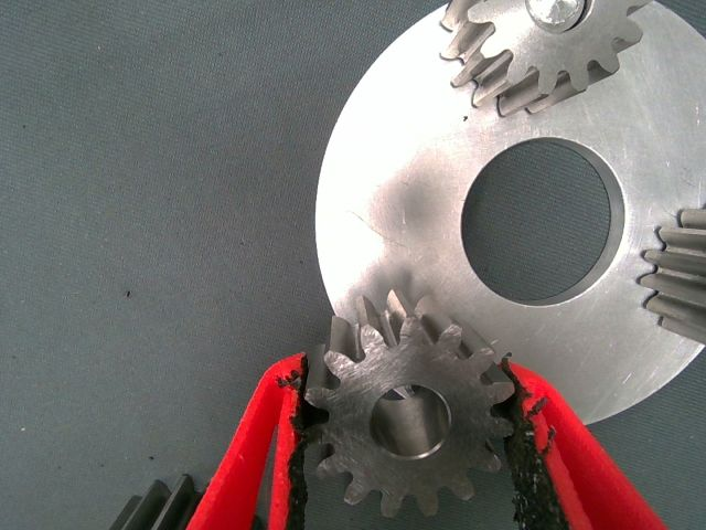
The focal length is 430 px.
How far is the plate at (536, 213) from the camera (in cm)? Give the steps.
Real size ~ 11.0 cm
Edge pixels: (316, 213), (676, 213)
Size in pixels = 676 - 316 = 360 px
Depth = focal length * real size / size in pixels = 430 * 11.0 / 360 = 13.1 cm
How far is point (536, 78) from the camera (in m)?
0.099
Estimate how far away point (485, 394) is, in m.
0.081
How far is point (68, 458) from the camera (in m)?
0.145
